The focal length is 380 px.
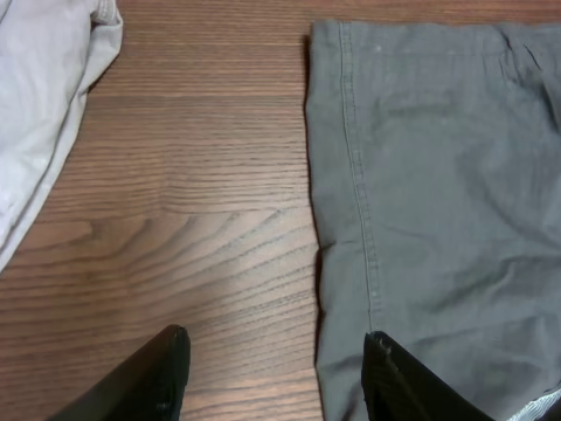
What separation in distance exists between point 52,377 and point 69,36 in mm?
217

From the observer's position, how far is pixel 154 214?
26.8cm

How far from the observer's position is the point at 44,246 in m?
0.25

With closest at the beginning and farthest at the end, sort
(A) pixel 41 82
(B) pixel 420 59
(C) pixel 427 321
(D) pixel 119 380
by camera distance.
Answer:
(D) pixel 119 380 < (A) pixel 41 82 < (C) pixel 427 321 < (B) pixel 420 59

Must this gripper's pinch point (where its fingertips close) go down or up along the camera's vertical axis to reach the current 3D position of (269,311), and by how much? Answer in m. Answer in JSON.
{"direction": "down", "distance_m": 0.040}

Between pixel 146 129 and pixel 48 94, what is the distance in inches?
2.51

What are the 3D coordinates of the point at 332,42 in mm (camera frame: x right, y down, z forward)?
(43, -140, 317)

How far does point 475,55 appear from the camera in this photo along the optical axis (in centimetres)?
34.7

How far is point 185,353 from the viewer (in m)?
0.10

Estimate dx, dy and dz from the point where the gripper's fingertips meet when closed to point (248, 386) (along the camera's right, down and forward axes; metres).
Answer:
(-0.021, 0.090, 0.172)

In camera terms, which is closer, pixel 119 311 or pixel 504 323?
pixel 119 311

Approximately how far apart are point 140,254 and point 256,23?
20.1cm

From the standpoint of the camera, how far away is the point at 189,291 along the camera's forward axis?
0.27 metres

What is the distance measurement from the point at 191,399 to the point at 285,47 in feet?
0.90

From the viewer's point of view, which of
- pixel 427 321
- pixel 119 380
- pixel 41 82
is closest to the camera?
pixel 119 380

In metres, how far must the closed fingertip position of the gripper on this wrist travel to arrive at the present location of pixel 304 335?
0.20

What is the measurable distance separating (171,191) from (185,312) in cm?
8.7

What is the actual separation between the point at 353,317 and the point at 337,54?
0.21m

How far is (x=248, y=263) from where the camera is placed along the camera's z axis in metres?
0.28

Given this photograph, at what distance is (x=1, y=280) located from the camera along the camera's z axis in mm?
243

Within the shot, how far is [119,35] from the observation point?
26.6 cm

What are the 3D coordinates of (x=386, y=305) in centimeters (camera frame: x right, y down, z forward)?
(8.3, 7.4, 29.6)

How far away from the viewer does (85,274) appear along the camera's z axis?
0.833ft

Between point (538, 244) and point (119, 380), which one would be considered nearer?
point (119, 380)

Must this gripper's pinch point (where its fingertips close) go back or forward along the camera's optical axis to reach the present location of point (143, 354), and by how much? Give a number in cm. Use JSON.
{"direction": "back", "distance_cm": 2.0}

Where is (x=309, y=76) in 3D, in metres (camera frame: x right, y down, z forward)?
(0.023, -0.109, 0.308)
